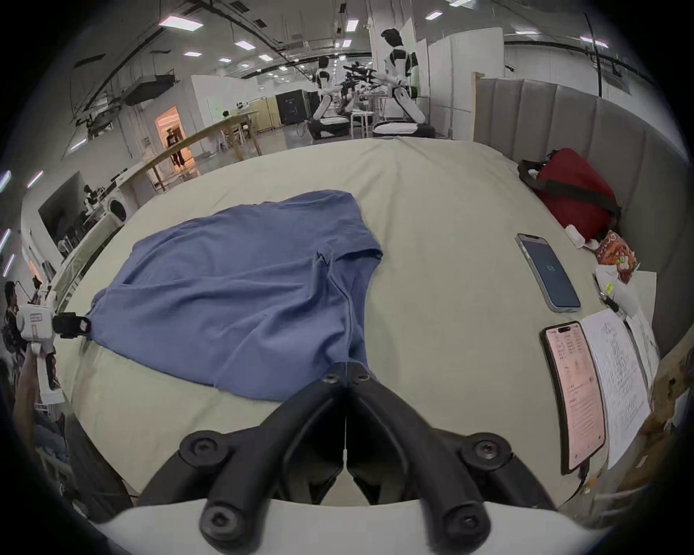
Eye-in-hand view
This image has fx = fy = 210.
which one is more distant the spot at pixel (x=190, y=247) or the spot at pixel (x=489, y=249)
Answer:
The spot at pixel (x=190, y=247)
which one is more distant the spot at pixel (x=259, y=120) or the spot at pixel (x=341, y=336)
Answer:
The spot at pixel (x=259, y=120)
which one is more distant the spot at pixel (x=498, y=241) or the spot at pixel (x=241, y=112)
Answer:
The spot at pixel (x=241, y=112)
